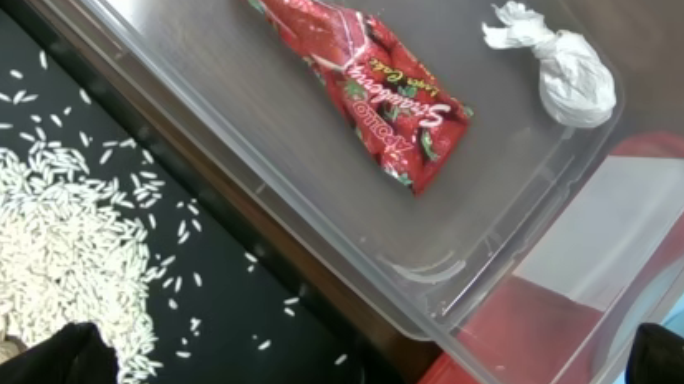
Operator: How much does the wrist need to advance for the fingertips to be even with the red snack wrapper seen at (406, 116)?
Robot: ~17.2 centimetres
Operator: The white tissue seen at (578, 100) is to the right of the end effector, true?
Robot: yes
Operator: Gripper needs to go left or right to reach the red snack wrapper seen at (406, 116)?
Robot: right
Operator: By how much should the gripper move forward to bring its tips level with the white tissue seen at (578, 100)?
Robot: ~18.9 centimetres
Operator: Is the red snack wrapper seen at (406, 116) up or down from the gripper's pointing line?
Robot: down
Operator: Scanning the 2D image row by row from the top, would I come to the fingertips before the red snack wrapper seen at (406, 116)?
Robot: no
